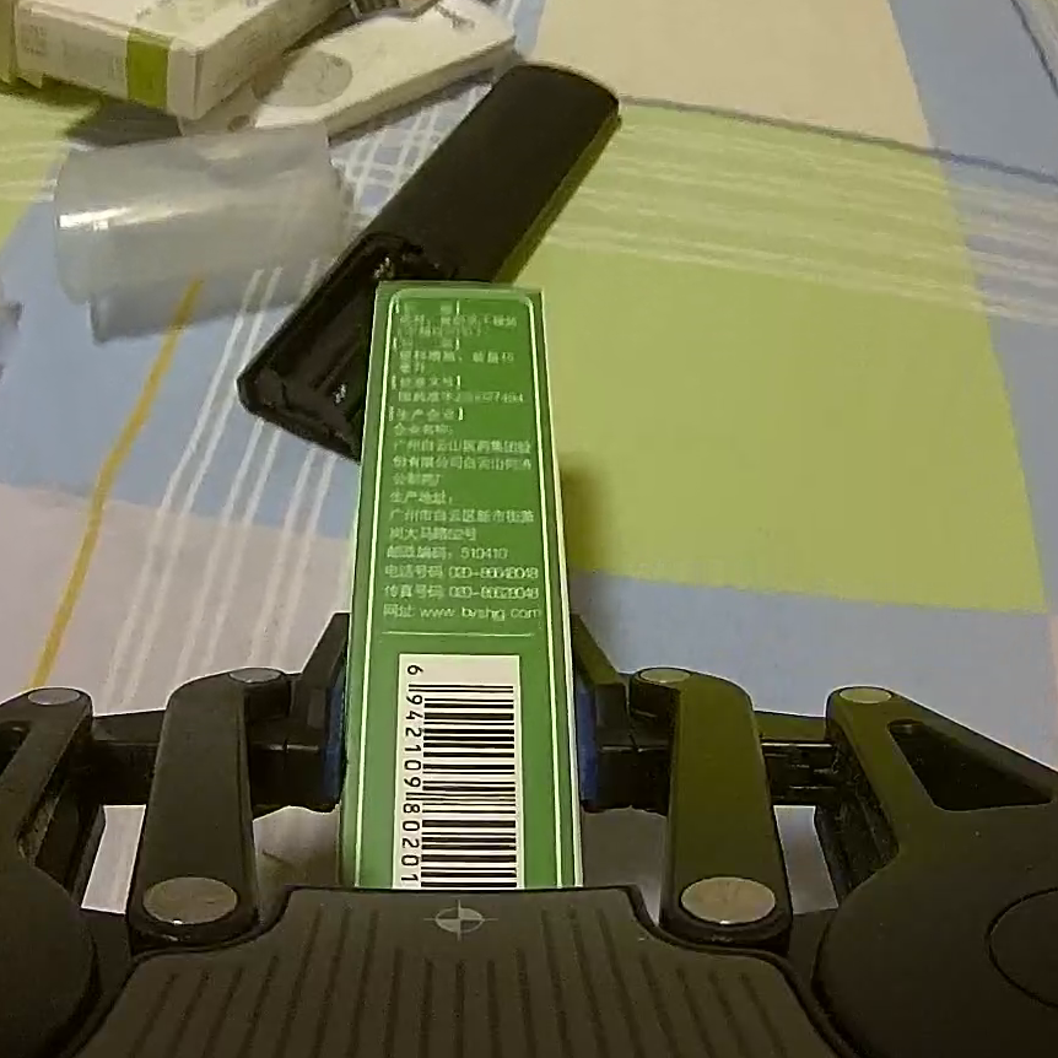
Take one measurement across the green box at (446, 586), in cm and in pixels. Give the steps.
Physical span ≈ 2.7 cm
Opposite edges: (354, 586), (565, 586)
Span in the image = 565 - 354 = 211 px
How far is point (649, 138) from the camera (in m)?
0.279
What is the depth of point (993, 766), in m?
0.071
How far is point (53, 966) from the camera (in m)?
0.047
